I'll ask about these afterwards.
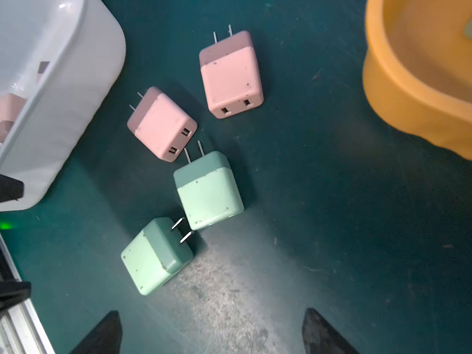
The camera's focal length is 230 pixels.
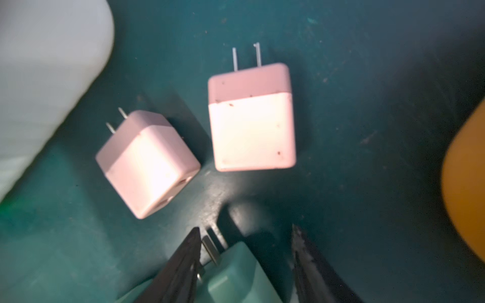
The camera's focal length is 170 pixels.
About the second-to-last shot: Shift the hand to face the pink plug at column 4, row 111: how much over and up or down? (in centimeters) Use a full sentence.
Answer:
To line the gripper up with the pink plug at column 4, row 111, it should move 23.3 centimetres left and 5.2 centimetres up.
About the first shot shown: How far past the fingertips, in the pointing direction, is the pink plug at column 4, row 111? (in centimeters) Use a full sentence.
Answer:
The fingertips would draw level with the pink plug at column 4, row 111 after a forward move of 20.9 centimetres.
